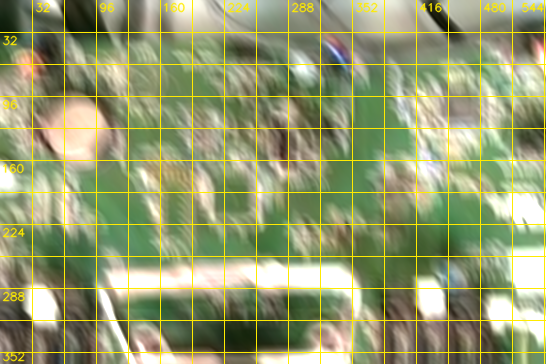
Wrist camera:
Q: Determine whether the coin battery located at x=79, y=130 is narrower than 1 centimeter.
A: Nope.
